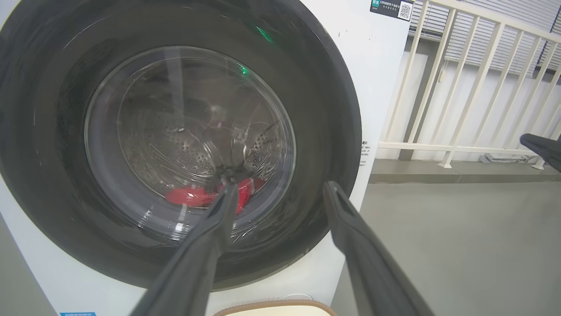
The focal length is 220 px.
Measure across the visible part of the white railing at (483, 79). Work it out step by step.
True size: about 85.7 cm
Edges: (462, 151), (503, 15)
Size in the image = sqrt((503 - 462)^2 + (151 - 15)^2) = 142 px
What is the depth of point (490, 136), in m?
1.518
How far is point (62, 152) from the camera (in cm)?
25.7
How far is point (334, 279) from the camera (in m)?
0.467
